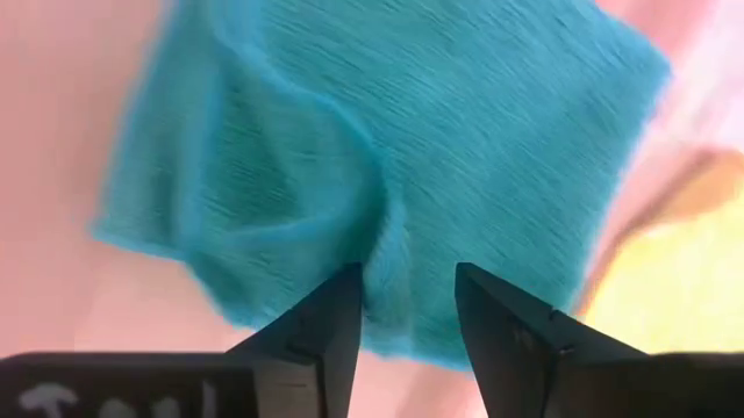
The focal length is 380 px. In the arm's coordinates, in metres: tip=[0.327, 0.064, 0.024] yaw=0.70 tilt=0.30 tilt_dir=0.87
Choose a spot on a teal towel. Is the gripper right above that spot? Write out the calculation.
Teal towel: pixel (384, 163)
Spot straight below the gripper: (376, 236)
Offset right in the picture ≈ 0.004 m
Offset up in the picture ≈ 0.027 m
Picture right, in the arm's axes = (cos(yaw), sin(yaw)) = (cos(0.70), sin(0.70)) = (0.765, 0.644)
Picture up, in the arm's axes = (-sin(yaw), cos(yaw)) = (-0.644, 0.765)
Move = offset right * picture right + offset up * picture up = 0.004 * (0.765, 0.644) + 0.027 * (-0.644, 0.765) = (-0.014, 0.023) m
Goal = tip + move = (0.327, 0.064) + (-0.014, 0.023) = (0.313, 0.087) m
Length of the move = sqrt((-0.014)^2 + 0.023^2) = 0.027 m
Lined up (within 0.02 m)? 0.027 >= 0.02, so no
